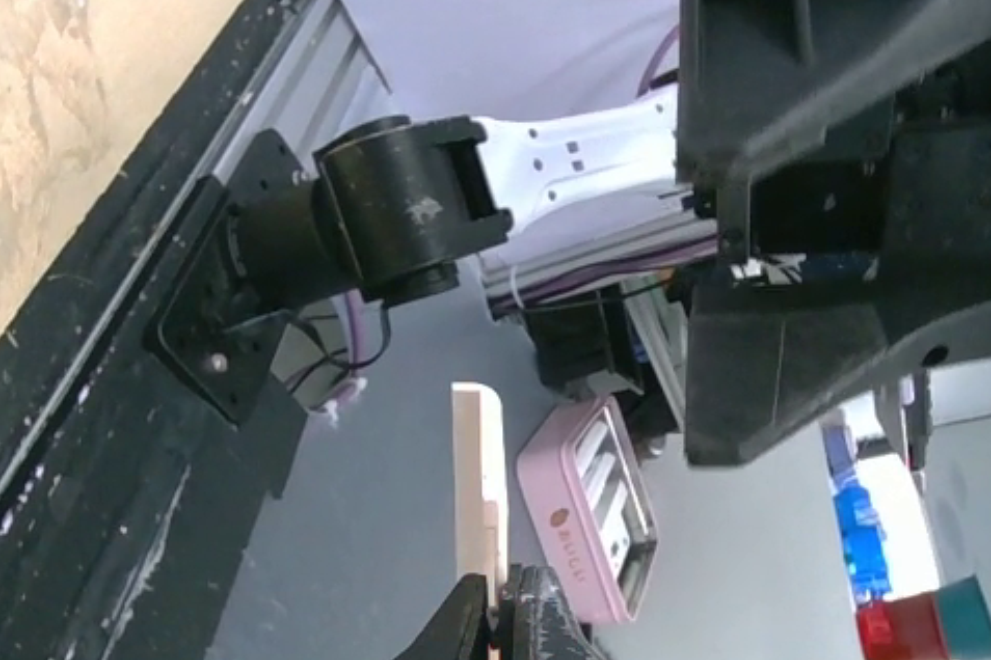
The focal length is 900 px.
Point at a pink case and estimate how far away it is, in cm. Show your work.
Position in the image: (601, 590)
Edges: (557, 410), (627, 621)
Size in the image = √((627 − 557)² + (621 − 410)²) = 222 px
True size ≈ 21.5 cm
Depth = focal length × true size / size in the image = 900 × 21.5 / 222 = 87.2 cm
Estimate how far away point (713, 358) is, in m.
0.207
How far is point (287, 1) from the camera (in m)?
0.637
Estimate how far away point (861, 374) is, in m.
0.203
